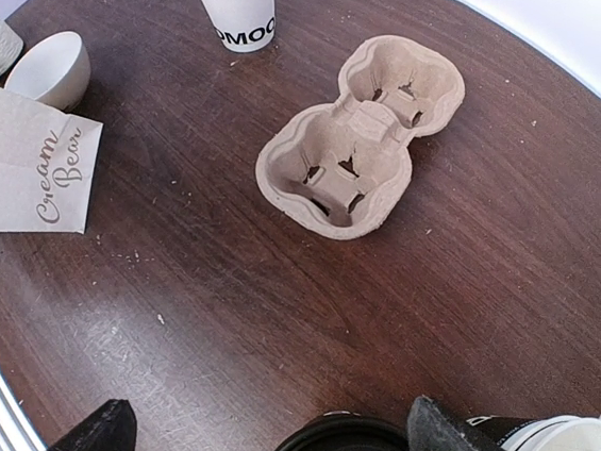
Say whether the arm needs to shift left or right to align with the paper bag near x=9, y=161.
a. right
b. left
b. left
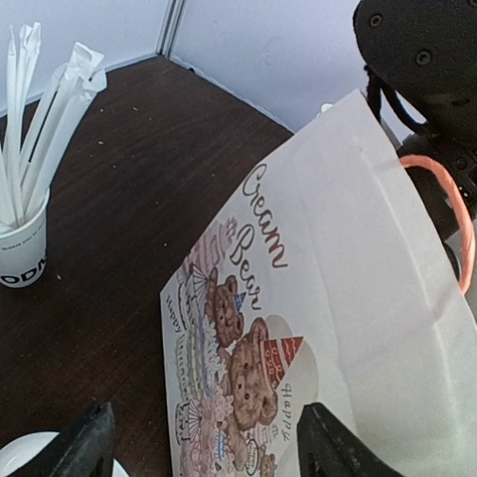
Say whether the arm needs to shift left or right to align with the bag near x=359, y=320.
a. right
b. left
a. right
